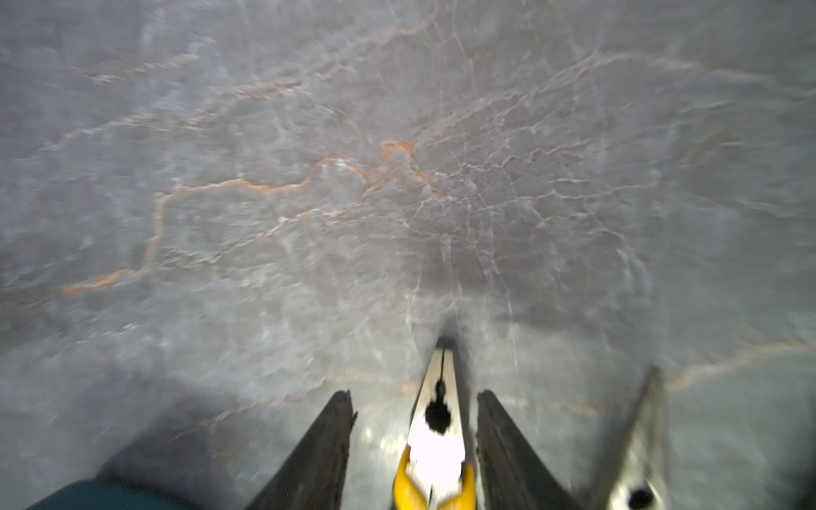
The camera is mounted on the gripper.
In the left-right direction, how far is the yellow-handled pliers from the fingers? 0.4in to the right
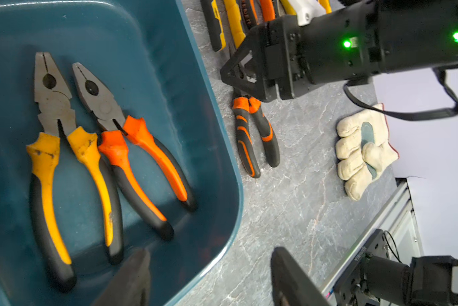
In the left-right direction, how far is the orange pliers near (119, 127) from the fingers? 3.0in to the left
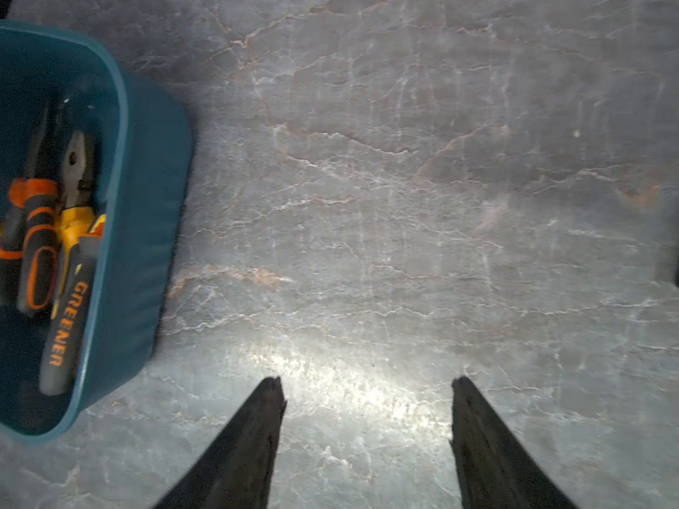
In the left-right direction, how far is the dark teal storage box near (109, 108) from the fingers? 8.3in to the left
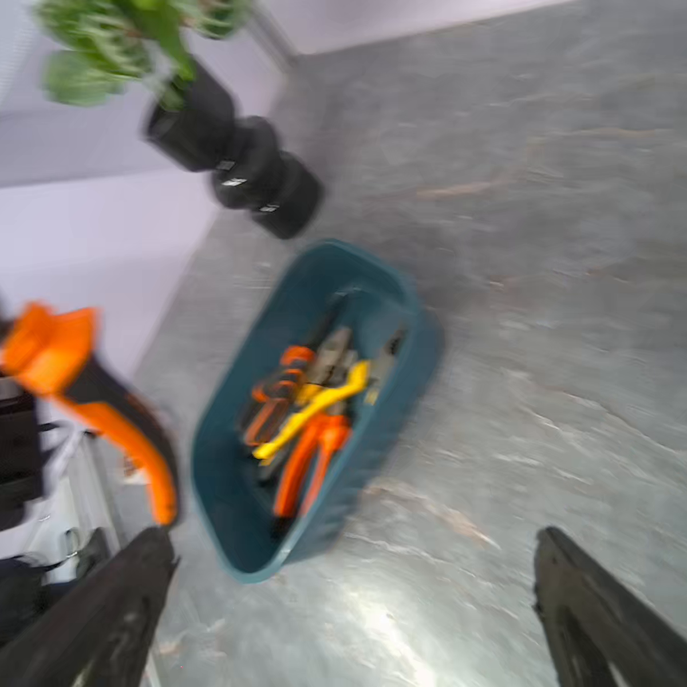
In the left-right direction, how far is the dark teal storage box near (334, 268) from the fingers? 0.6in to the left
